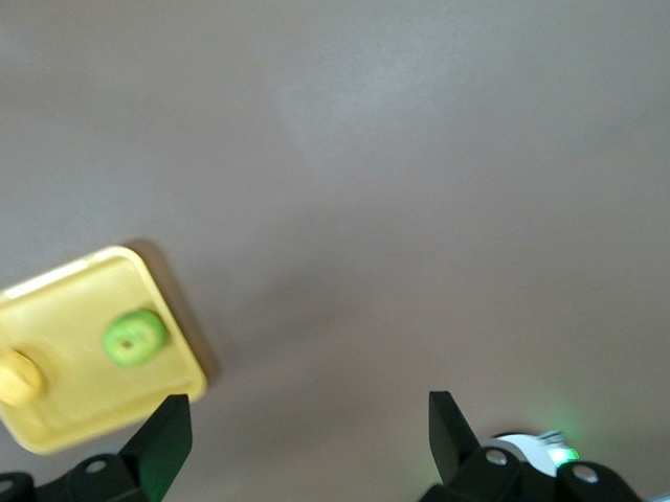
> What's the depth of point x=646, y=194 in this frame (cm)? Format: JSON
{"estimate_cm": 57.6}
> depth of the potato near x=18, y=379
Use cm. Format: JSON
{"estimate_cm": 61.2}
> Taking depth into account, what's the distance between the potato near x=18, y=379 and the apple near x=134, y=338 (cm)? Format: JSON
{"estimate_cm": 21.8}
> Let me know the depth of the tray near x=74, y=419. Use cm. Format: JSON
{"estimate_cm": 67.6}
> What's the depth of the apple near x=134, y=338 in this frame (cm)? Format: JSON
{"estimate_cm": 56.7}
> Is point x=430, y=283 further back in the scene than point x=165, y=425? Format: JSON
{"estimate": true}
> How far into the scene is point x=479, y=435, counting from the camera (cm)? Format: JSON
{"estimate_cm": 67.8}
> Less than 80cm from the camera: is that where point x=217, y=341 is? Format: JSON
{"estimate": true}
